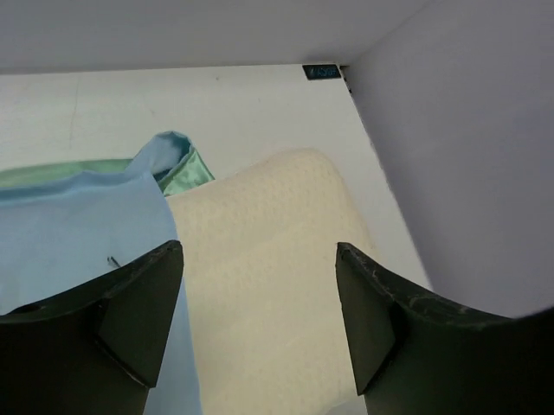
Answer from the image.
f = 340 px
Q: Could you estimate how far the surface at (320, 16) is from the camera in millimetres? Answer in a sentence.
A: From the viewpoint of this photo, the surface at (320, 16) is 515 mm away.
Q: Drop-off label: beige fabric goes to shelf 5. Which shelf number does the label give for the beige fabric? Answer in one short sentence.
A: The beige fabric goes to shelf 5.
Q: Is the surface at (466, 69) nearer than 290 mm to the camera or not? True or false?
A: False
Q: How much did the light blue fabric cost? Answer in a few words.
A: Can't tell from the photo
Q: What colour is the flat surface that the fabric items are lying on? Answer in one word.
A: White
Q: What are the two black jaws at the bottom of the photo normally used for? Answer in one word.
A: Gripping
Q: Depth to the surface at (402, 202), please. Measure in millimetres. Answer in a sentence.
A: The camera is separated from the surface at (402, 202) by 791 mm.
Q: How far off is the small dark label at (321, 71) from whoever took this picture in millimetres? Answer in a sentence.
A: The camera's distance to the small dark label at (321, 71) comes out to 696 mm.
